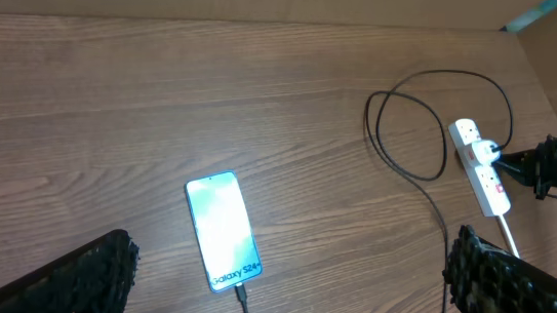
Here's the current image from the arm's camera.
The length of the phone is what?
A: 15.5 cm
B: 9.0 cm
A
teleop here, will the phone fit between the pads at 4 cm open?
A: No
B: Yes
A
